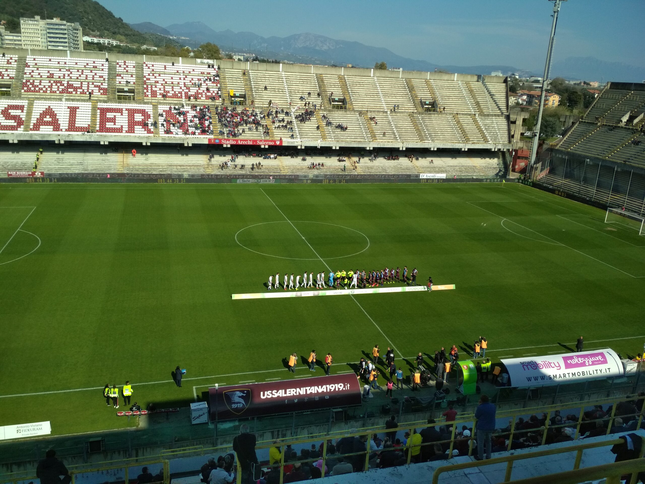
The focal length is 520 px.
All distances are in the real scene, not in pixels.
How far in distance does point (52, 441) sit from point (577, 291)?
27.3 m

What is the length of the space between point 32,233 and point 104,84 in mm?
30592

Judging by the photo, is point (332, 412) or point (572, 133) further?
point (572, 133)

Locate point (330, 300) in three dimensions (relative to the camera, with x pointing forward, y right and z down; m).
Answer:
(27.59, 0.42, 3.14)

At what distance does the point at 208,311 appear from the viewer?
25.3 metres

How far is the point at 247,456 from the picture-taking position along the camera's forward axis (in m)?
7.15

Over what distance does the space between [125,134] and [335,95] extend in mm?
26839

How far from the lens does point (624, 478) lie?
6551 mm

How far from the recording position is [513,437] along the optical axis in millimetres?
13555

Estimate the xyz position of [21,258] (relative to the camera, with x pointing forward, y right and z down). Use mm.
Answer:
(30031, -17474, 943)

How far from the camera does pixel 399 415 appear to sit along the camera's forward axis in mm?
17750

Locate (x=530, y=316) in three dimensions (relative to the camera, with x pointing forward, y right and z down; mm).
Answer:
(26594, 10710, 3838)

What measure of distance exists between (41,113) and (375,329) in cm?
4595

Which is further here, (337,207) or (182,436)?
(337,207)

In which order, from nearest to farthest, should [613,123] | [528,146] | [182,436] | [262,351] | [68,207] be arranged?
1. [182,436]
2. [262,351]
3. [68,207]
4. [613,123]
5. [528,146]

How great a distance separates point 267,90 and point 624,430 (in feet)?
194

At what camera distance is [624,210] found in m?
47.9

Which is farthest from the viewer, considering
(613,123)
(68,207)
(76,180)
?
(613,123)

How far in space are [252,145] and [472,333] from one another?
38986mm

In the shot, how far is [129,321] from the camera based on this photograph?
23.9m

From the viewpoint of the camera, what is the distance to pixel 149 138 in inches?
2098

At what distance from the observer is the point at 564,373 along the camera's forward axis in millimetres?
19891

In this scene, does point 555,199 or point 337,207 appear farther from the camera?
point 555,199
